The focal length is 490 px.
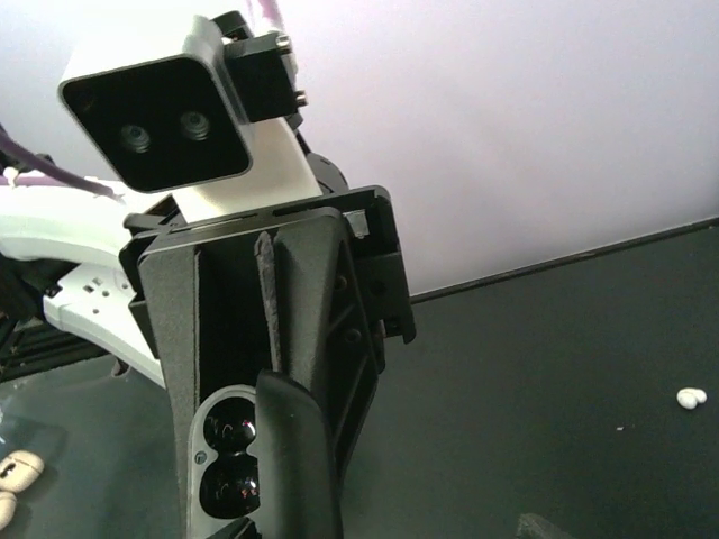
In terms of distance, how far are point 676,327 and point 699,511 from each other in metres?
0.24

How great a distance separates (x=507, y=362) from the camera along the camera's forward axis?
60.3cm

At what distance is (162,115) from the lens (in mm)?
136

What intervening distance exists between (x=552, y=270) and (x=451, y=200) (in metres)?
0.19

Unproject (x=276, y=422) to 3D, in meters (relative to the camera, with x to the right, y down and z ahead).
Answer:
(-0.016, 0.029, 0.093)

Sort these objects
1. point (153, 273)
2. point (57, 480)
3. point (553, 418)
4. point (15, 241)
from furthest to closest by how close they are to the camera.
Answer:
1. point (57, 480)
2. point (553, 418)
3. point (15, 241)
4. point (153, 273)

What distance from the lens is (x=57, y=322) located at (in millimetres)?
368

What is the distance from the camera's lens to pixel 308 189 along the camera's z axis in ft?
0.60

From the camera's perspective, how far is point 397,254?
0.595 ft

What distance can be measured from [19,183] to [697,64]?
2.562ft

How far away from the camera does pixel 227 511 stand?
11.1 cm

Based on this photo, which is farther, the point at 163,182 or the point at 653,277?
the point at 653,277

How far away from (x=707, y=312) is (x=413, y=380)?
0.38m

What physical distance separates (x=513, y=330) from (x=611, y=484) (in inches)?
8.90

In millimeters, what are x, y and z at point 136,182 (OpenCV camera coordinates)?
(-69, -27, 152)

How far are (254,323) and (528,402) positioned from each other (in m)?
0.47

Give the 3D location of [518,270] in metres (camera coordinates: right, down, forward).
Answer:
(0.243, 0.001, 0.736)

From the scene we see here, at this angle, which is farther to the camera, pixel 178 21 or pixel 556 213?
pixel 556 213

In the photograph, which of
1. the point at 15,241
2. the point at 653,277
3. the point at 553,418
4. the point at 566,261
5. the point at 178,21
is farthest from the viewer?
the point at 566,261

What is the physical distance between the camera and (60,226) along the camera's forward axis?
0.30 metres

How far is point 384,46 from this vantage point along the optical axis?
572 millimetres

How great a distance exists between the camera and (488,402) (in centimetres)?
56.2

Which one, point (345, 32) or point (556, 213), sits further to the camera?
point (556, 213)
